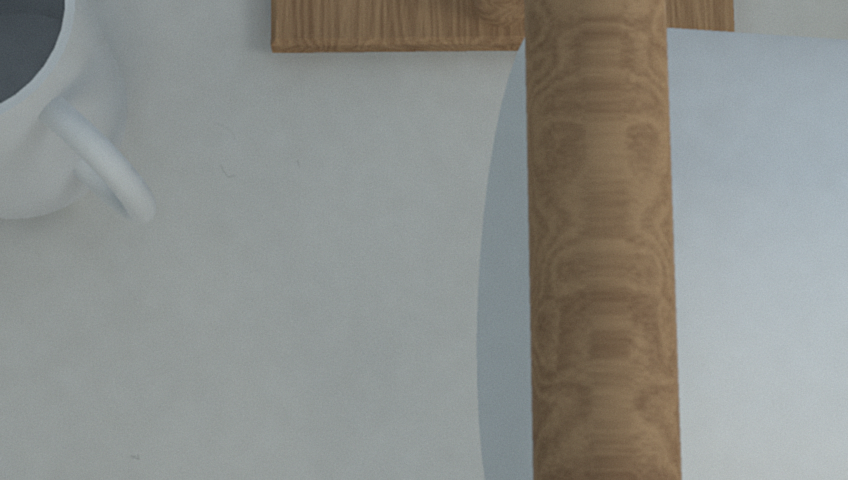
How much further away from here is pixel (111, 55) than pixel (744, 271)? 42 cm
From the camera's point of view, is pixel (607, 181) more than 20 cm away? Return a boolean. True
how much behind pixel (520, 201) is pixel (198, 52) 40 cm
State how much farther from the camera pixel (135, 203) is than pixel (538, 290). 39 cm
